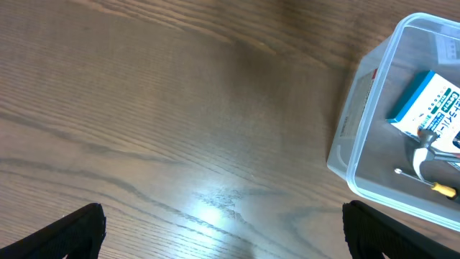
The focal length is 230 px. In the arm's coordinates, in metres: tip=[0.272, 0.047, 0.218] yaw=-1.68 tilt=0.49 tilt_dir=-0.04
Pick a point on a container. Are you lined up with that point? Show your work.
Container: pixel (372, 148)
Going straight down, the gripper lands at: (237, 159)
Offset right in the picture ~ 0.185 m
Offset up in the picture ~ 0.018 m
Picture right, in the arm's axes = (cos(yaw), sin(yaw)) = (cos(-1.68), sin(-1.68)) = (-0.109, -0.994)
Picture up, in the arm's axes = (-sin(yaw), cos(yaw)) = (0.994, -0.109)
Move = offset right * picture right + offset up * picture up = 0.185 * (-0.109, -0.994) + 0.018 * (0.994, -0.109) = (-0.002, -0.186) m
Target = tip + move = (0.272, 0.047) + (-0.002, -0.186) = (0.270, -0.139) m
Distance to move = sqrt((-0.002)**2 + (-0.186)**2) = 0.186 m
Lined up (within 0.02 m)? 0.186 >= 0.02, so no
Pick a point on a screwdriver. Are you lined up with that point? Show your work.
Screwdriver: pixel (440, 189)
Going straight down, the gripper lands at: (237, 159)
Offset right in the picture ~ 0.265 m
Offset up in the picture ~ -0.033 m
Picture right, in the arm's axes = (cos(yaw), sin(yaw)) = (cos(-1.68), sin(-1.68)) = (-0.109, -0.994)
Picture up, in the arm's axes = (-sin(yaw), cos(yaw)) = (0.994, -0.109)
Move = offset right * picture right + offset up * picture up = 0.265 * (-0.109, -0.994) + (-0.033) * (0.994, -0.109) = (-0.062, -0.260) m
Target = tip + move = (0.272, 0.047) + (-0.062, -0.260) = (0.210, -0.213) m
Distance to move = sqrt((-0.062)**2 + (-0.260)**2) = 0.267 m
Lined up (within 0.02 m)? 0.267 >= 0.02, so no
